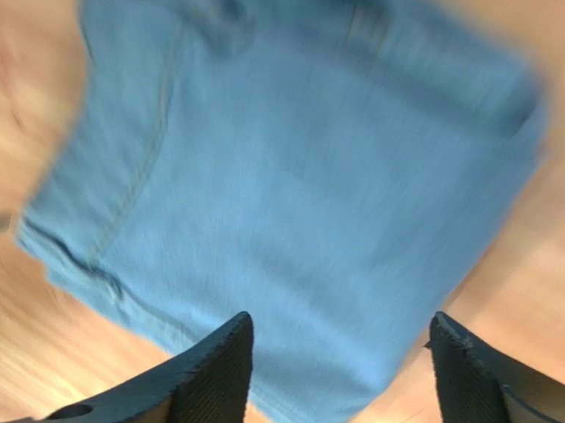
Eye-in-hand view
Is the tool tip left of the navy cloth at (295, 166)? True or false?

False

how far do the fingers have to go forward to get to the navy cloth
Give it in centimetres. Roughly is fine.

10

